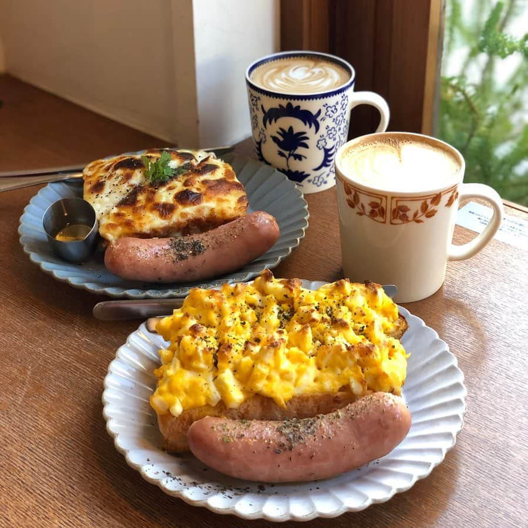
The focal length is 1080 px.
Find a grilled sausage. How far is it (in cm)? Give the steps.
Pixel: (302, 441)
Edges: (194, 454), (409, 427)
Apparent span = √((409 - 194)² + (454 - 427)²) = 217 px
True span ≈ 11.9 cm
Depth = focal length × true span / apparent span = 1080 × 11.9 / 217 = 59.2 cm
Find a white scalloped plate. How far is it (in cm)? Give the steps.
Pixel: (288, 499)
Edges: (114, 440), (458, 431)
Apparent span = √((458 - 114)² + (440 - 431)²) = 344 px
True span ≈ 19.9 cm
Depth = focal length × true span / apparent span = 1080 × 19.9 / 344 = 62.5 cm
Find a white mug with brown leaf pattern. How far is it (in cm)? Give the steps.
Pixel: (407, 226)
Edges: (340, 232), (502, 215)
Apparent span = √((502 - 340)² + (232 - 215)²) = 163 px
True span ≈ 11.3 cm
Depth = focal length × true span / apparent span = 1080 × 11.3 / 163 = 74.9 cm
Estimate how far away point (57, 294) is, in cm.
79.8
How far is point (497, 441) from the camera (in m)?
0.66
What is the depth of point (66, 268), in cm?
79.5
